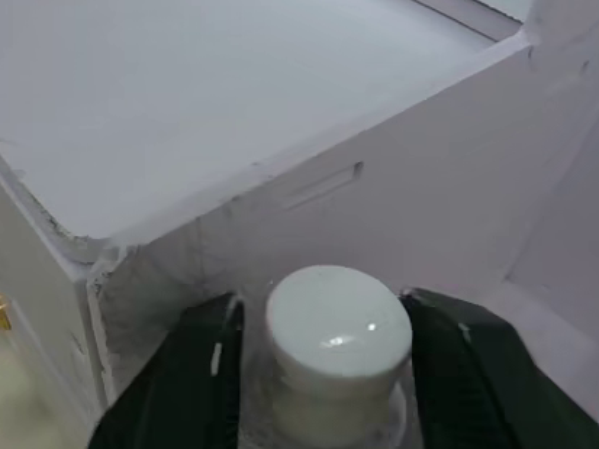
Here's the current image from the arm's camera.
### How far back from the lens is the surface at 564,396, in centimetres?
7

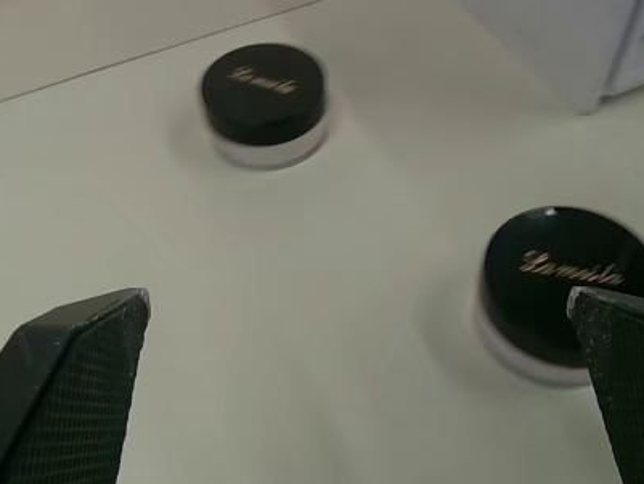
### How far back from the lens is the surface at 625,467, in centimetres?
9

